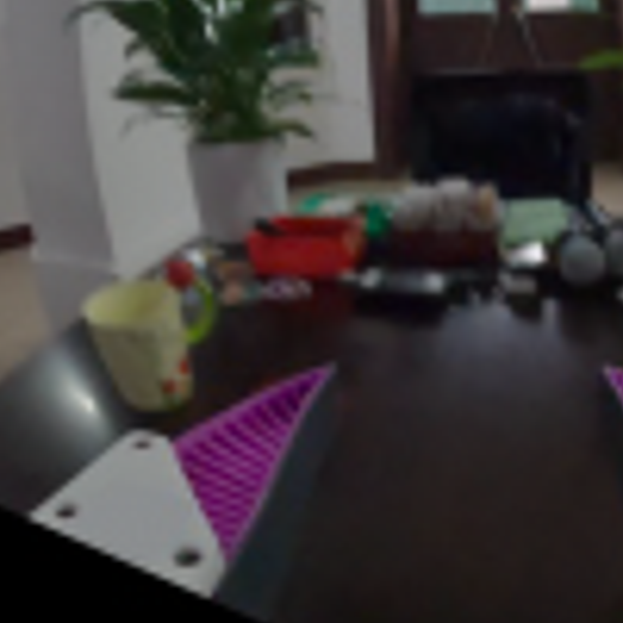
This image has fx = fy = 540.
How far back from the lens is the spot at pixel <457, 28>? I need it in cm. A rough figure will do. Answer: Around 388 cm.
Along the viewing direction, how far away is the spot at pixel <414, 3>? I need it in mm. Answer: That's 3899 mm.
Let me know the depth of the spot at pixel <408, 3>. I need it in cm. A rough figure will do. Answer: Looks like 391 cm.
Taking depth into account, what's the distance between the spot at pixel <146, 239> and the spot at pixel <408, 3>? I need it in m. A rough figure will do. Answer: The distance is about 3.34 m.
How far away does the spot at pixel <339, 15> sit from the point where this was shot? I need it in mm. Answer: I'd say 3737 mm.
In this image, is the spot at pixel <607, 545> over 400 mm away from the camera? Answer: no
